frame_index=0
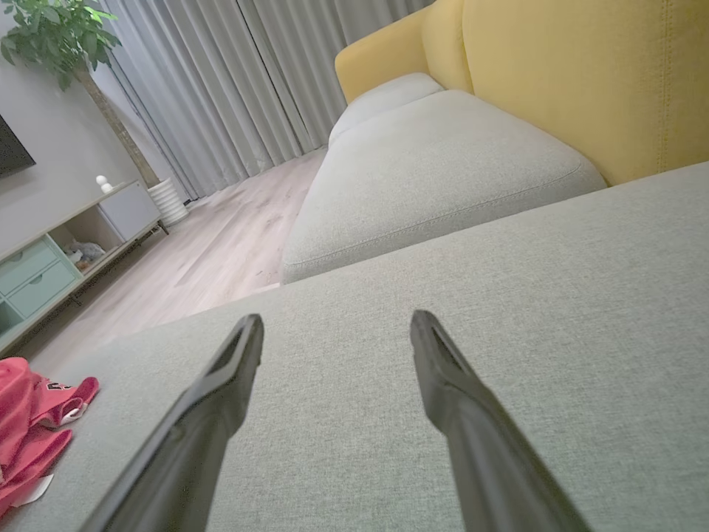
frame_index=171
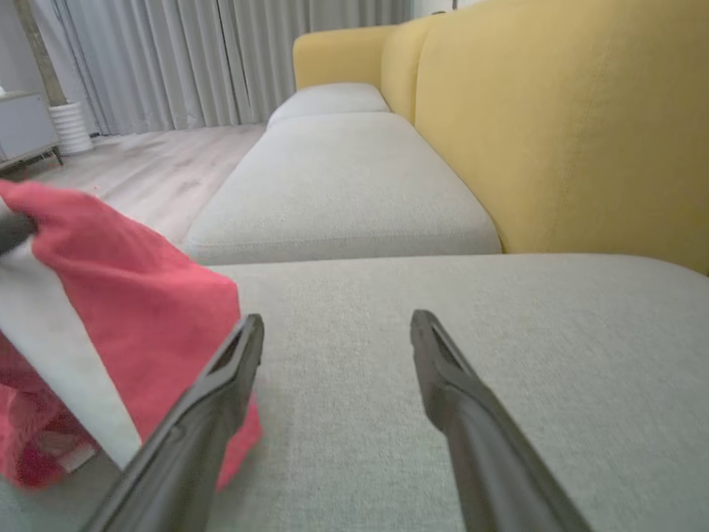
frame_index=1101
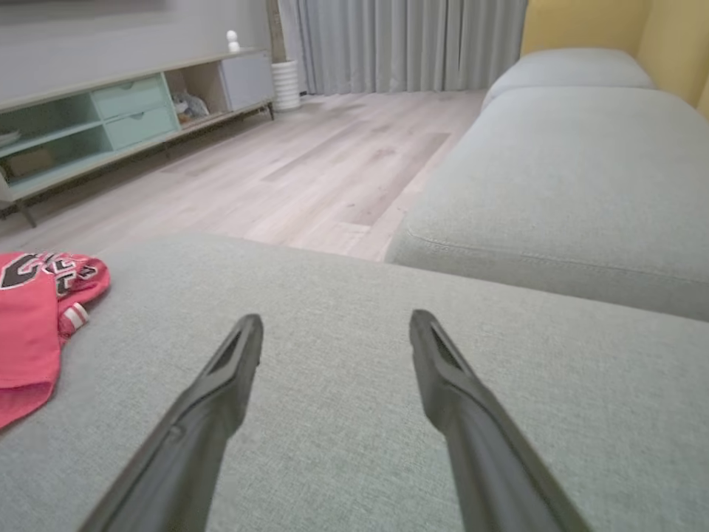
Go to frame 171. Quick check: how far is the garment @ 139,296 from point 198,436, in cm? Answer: Roughly 13.8 cm.
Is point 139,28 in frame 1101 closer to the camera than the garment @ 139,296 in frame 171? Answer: No.
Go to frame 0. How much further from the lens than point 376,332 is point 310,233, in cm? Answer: Roughly 38.7 cm.
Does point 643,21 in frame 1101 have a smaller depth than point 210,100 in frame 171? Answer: Yes.
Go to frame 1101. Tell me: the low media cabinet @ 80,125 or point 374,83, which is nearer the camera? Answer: The low media cabinet @ 80,125.
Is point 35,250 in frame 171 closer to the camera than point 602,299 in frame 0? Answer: Yes.
